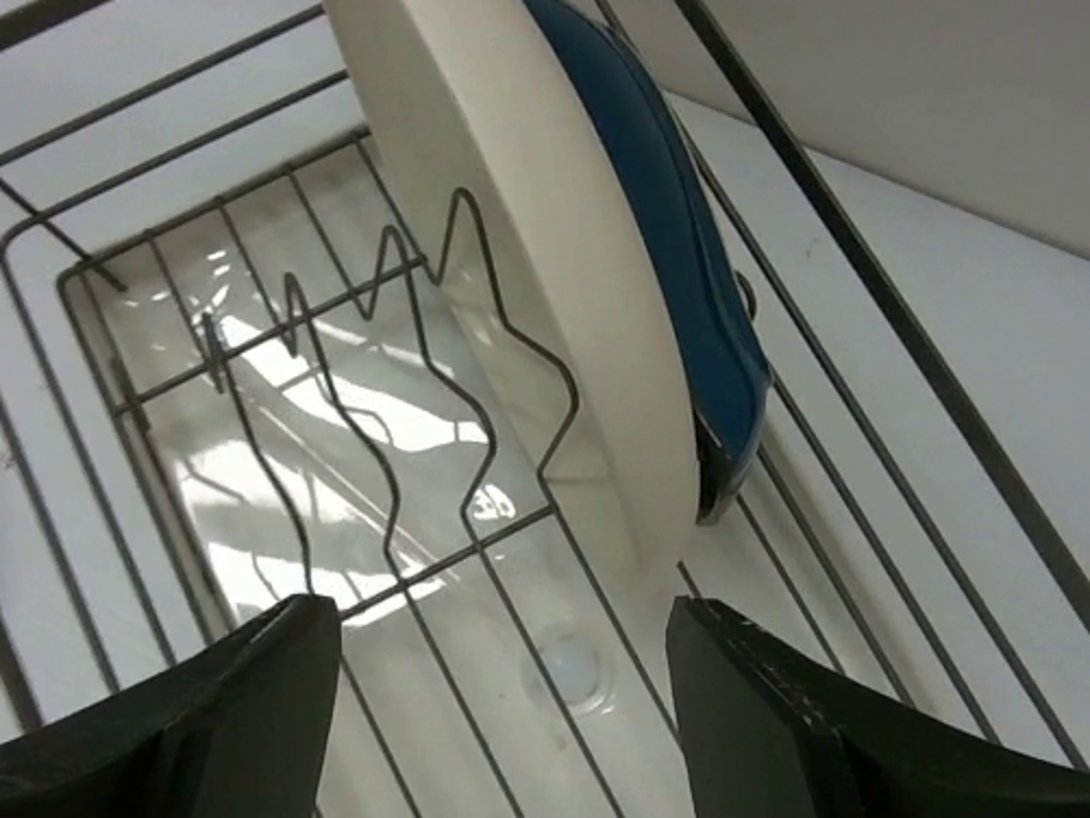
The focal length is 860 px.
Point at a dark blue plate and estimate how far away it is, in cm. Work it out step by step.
Location: (671, 216)
Edge pixels: (590, 20), (747, 470)
Apparent size = √((747 − 590)² + (470 − 20)²) = 477 px
Real size ≈ 11.5 cm
Depth = focal length × real size / apparent size = 860 × 11.5 / 477 = 20.7 cm
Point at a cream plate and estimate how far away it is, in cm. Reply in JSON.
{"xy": [529, 238], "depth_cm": 14.2}
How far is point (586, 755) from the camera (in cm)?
32.4
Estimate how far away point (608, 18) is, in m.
0.366
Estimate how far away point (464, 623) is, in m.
0.336
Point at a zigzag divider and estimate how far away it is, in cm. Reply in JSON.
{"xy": [327, 368], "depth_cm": 36.0}
